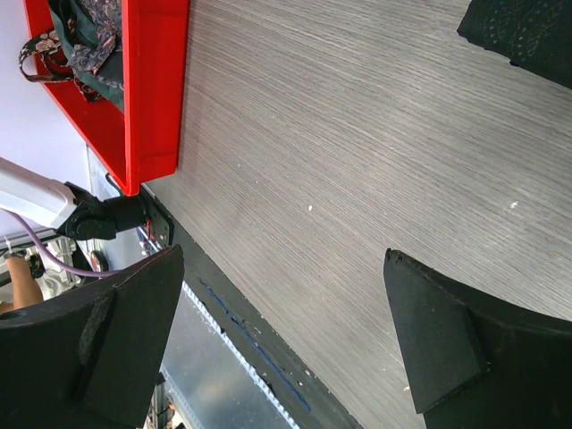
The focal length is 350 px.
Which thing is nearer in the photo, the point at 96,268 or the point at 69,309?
the point at 69,309

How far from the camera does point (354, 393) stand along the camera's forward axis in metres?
0.37

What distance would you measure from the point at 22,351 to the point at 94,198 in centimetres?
58.0

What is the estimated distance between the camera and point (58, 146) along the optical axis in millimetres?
786

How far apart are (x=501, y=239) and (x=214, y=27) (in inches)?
13.37

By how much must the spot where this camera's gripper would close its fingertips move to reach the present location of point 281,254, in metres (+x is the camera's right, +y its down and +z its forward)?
(-0.004, 0.027, 0.244)

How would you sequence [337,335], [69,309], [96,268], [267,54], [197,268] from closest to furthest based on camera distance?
1. [69,309]
2. [267,54]
3. [337,335]
4. [197,268]
5. [96,268]

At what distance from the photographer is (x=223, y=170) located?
42.9cm

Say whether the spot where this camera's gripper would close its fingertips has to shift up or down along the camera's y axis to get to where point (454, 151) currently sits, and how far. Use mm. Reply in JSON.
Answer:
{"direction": "up", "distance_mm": 59}

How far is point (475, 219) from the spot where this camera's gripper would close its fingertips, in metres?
0.15

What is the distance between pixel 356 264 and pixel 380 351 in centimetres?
8.6

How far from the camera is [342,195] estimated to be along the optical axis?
0.31 metres

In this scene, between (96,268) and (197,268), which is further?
(96,268)

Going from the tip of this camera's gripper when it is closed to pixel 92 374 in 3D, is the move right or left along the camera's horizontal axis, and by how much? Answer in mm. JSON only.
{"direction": "left", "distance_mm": 43}

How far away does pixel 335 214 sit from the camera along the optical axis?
1.042 ft

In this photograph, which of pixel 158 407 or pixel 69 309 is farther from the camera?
pixel 158 407

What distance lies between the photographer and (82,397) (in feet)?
0.26

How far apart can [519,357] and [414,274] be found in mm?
52

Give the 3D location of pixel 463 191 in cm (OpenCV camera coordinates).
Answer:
(11.7, -1.5, 23.2)

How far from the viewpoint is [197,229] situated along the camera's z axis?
1.715 ft

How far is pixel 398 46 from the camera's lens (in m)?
0.24

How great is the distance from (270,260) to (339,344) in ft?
0.39

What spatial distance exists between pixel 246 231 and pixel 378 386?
0.730 feet

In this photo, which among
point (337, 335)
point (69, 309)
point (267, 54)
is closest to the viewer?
point (69, 309)

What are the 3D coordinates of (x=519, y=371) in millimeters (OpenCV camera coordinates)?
(42, 28, 62)

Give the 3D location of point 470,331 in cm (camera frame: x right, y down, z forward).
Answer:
(4.2, 2.7, 7.9)

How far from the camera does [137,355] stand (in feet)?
0.34
